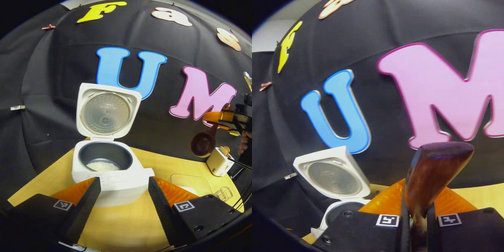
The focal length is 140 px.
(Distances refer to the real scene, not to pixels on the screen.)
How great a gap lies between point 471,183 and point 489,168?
0.121 meters

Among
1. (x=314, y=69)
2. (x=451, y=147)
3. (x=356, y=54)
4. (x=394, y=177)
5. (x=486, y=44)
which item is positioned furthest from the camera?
(x=394, y=177)

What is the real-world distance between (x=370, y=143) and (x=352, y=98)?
172 mm

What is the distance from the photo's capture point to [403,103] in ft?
0.985

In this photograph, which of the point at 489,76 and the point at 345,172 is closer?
the point at 489,76

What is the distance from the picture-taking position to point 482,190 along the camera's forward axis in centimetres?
36.8

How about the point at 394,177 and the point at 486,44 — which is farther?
the point at 394,177

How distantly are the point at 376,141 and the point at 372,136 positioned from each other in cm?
2.3

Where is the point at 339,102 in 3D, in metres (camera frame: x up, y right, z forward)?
(0.079, -0.120, 0.390)

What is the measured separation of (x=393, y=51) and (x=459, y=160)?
27.3cm

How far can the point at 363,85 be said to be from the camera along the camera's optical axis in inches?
12.85

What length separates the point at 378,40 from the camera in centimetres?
24.3

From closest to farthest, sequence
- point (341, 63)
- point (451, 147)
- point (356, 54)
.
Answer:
point (451, 147) → point (356, 54) → point (341, 63)

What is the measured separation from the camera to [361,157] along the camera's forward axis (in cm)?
49.7

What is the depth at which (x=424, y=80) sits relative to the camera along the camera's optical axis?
0.810 ft

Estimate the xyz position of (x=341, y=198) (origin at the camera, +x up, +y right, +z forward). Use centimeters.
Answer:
(-32.7, -17.1, 45.4)

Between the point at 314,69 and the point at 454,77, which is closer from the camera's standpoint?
the point at 454,77

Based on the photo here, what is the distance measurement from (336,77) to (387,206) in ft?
1.209

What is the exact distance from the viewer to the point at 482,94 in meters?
0.205

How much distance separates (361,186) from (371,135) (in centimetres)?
19.9

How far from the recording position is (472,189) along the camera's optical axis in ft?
1.318

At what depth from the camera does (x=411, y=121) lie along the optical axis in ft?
1.042

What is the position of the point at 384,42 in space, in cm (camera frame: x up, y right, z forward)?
(20.8, 0.0, 24.0)
